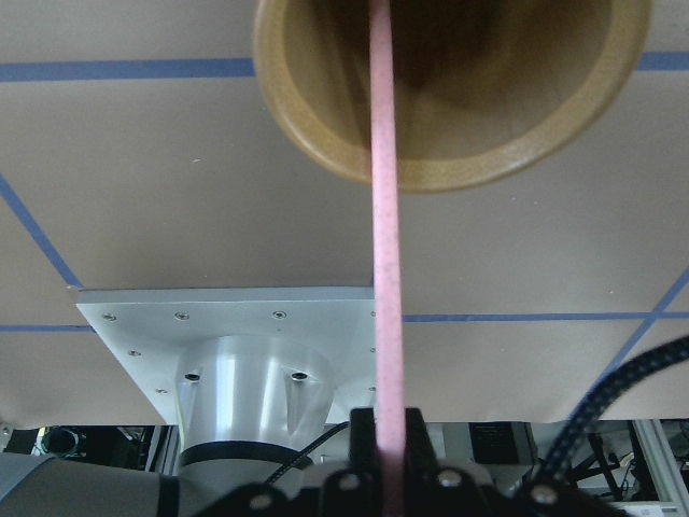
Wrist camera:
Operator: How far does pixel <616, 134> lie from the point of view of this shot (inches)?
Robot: 11.1 inches
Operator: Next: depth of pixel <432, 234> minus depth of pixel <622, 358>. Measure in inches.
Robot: -5.6 inches
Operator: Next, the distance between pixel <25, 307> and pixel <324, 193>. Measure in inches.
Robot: 11.3 inches
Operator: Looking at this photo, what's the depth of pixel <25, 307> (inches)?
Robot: 16.5 inches
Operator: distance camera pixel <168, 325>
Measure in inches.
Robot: 16.5 inches
